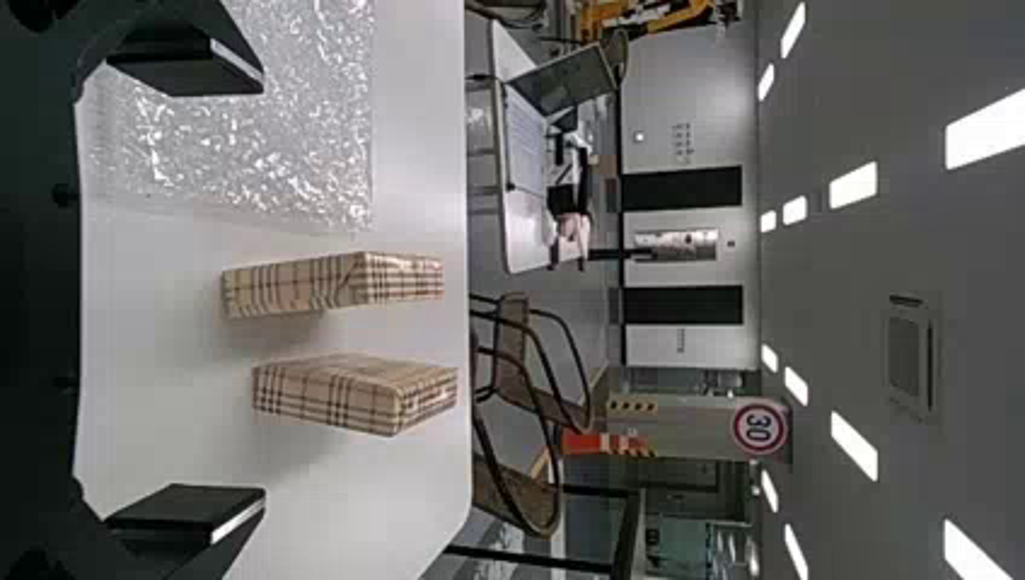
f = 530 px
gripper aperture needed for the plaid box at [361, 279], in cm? 2.9
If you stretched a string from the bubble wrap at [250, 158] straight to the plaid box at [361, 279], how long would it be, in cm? 13.7
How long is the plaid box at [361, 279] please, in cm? 13.8
